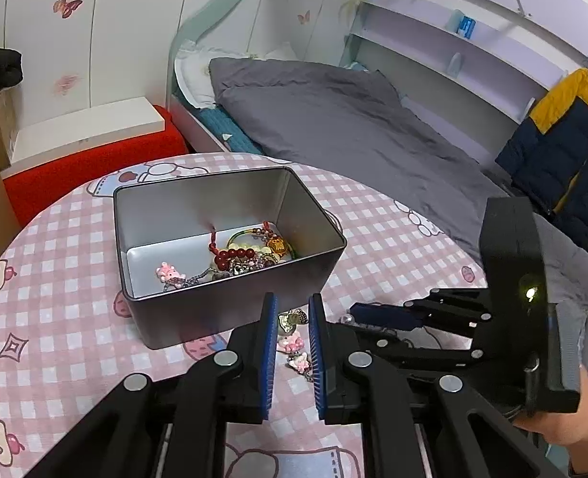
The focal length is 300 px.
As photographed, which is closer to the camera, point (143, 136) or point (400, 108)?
point (143, 136)

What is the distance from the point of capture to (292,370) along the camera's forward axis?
0.19 metres

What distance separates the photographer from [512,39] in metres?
0.92

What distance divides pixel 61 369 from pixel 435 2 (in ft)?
6.42

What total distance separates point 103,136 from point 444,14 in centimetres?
174.0

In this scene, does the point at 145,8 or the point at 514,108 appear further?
the point at 514,108

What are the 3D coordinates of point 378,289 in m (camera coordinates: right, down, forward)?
(0.077, 0.047, 0.263)

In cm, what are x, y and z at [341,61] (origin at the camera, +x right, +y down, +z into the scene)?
(31.3, -116.8, 169.2)

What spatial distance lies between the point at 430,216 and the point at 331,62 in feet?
4.57

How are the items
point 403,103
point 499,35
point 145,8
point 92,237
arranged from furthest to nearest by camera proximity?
point 403,103 > point 499,35 > point 145,8 > point 92,237

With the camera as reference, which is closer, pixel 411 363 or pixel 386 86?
pixel 411 363

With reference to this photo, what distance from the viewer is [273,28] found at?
1.25 meters

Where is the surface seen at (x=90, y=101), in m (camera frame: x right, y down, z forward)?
(-0.878, -0.583, 0.949)

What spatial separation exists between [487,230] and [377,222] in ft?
0.76

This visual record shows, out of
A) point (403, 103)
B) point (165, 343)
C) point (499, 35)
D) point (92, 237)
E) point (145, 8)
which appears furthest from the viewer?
point (403, 103)

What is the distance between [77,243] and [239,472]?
0.716 ft

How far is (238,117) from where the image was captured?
38.06 inches

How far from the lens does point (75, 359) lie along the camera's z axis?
0.15 meters

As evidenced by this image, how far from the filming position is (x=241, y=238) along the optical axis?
0.855 feet

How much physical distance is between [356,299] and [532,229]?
17.2cm

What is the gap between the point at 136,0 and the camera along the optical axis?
76.3 cm

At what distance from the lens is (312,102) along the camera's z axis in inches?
42.95

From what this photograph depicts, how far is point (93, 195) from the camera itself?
249 millimetres
